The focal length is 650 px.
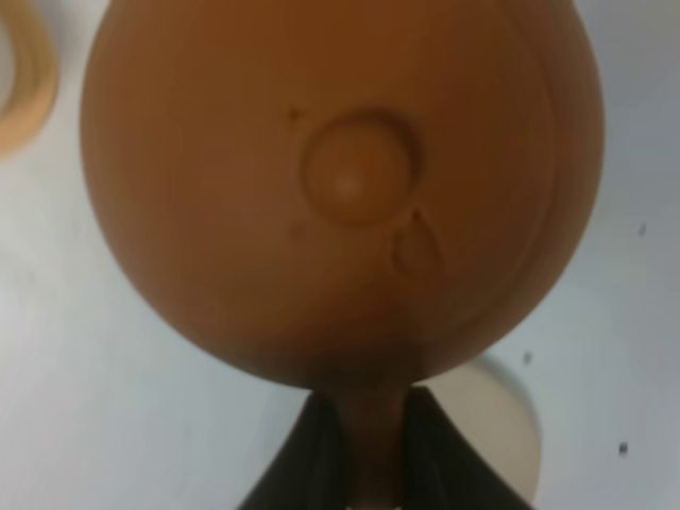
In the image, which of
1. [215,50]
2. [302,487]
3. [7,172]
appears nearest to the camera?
[302,487]

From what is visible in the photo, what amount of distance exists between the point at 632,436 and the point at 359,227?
8.80 inches

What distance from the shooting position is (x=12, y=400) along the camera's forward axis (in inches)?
10.00

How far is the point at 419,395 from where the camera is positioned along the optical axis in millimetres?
111

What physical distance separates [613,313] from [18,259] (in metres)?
0.247

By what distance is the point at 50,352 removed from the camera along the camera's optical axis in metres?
0.253

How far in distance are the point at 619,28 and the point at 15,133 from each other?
0.234m

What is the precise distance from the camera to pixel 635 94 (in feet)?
0.885

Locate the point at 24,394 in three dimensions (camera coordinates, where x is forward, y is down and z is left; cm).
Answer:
(25.4, 5.4, 12.3)

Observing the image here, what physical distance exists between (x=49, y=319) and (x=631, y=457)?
26.6 cm

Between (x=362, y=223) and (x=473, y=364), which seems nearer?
(x=362, y=223)

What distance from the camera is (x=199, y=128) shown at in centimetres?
14.8

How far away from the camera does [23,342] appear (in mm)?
250

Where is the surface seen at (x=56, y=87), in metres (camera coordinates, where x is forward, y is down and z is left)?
(0.235, -0.060, 0.103)

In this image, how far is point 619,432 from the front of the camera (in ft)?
1.005

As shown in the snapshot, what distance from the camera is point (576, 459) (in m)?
0.306

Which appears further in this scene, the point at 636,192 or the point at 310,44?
the point at 636,192
